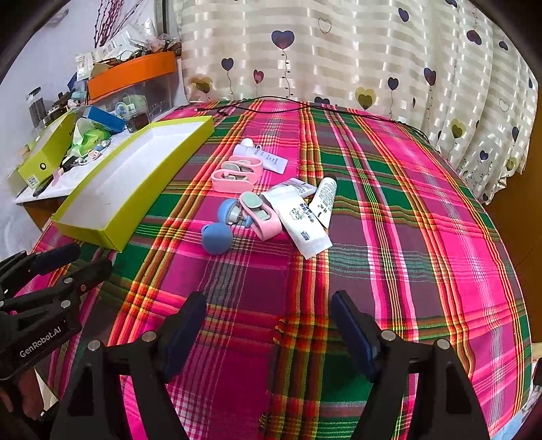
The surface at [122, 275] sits 15.2 cm from the camera.
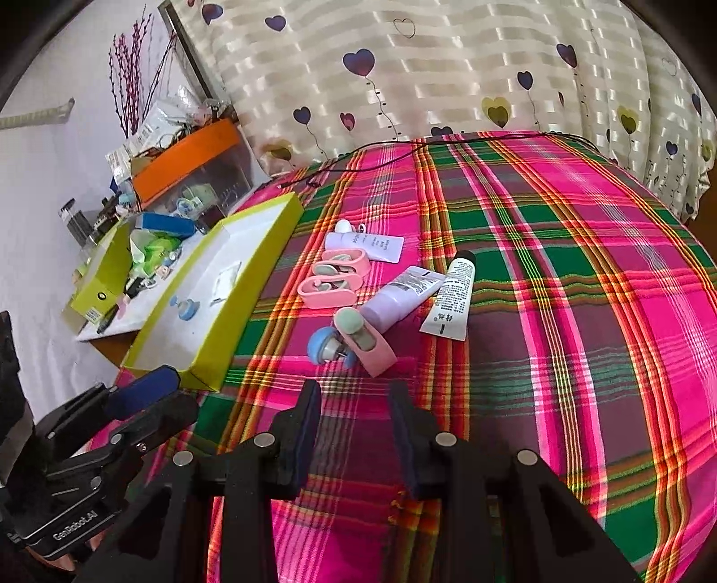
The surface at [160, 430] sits 9.8 cm from the camera.
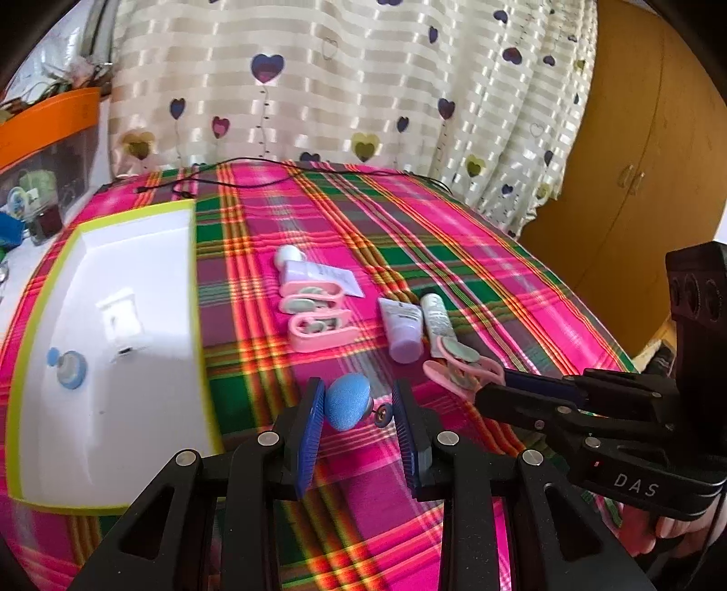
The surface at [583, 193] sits 74.7 cm from the camera.
